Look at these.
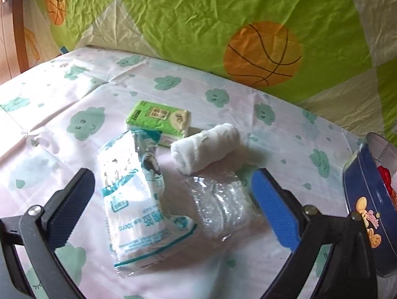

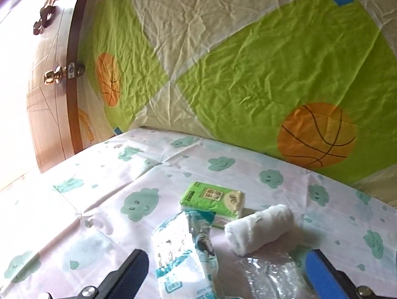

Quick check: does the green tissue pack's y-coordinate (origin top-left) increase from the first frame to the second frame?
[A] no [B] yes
B
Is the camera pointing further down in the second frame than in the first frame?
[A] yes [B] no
B
